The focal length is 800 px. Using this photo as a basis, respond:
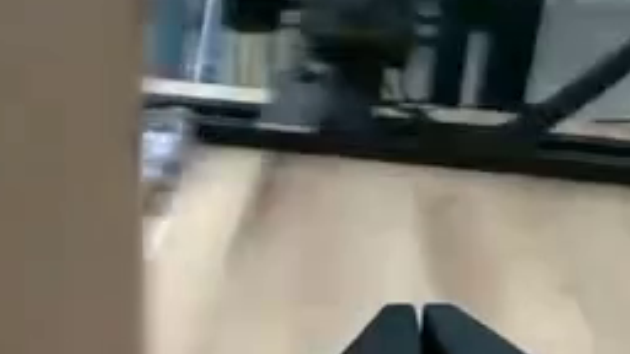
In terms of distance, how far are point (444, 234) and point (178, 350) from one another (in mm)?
243

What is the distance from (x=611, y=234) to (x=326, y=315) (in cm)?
27.3

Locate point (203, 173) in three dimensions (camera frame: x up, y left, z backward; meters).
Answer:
(0.003, 0.095, -0.689)

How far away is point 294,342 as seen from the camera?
0.463 meters

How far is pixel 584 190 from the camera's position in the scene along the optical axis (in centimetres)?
71.8

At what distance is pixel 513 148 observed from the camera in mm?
757

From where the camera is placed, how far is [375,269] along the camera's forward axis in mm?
550

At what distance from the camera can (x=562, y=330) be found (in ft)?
1.619

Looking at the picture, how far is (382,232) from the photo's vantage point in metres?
0.605

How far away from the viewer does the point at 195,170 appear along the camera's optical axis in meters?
0.694

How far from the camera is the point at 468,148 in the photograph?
0.747 metres

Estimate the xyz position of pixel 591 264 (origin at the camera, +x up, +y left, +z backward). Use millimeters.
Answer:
(-65, -205, -581)

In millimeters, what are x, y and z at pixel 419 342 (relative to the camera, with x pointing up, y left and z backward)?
(-19, -12, -91)

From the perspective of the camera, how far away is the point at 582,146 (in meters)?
0.756

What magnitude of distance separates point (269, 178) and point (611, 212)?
29.5cm
